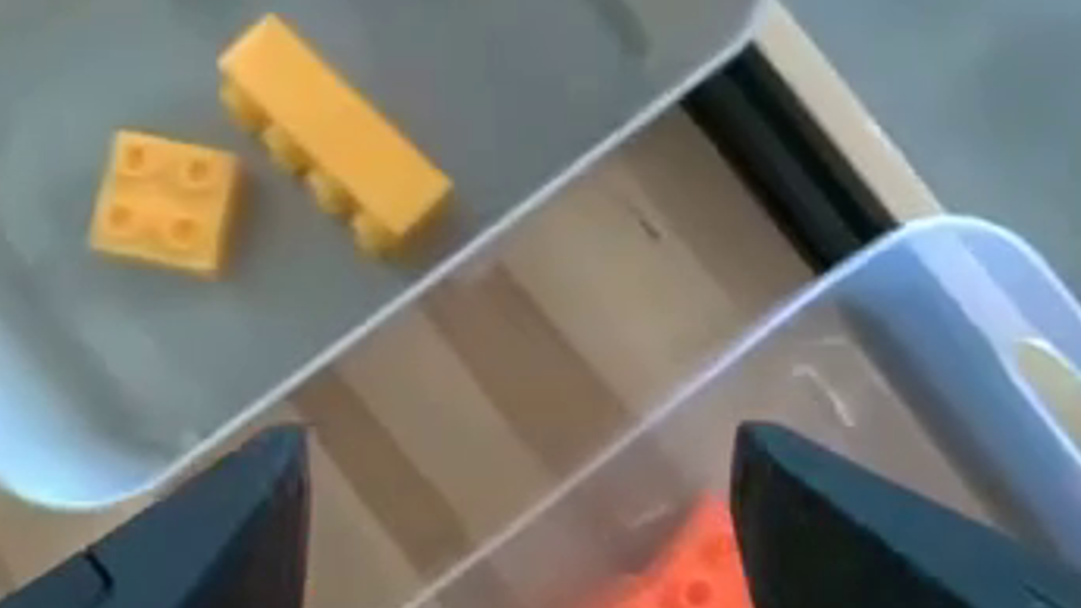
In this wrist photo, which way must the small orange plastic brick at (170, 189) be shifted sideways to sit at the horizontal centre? right
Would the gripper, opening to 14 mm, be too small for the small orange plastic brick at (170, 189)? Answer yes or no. yes
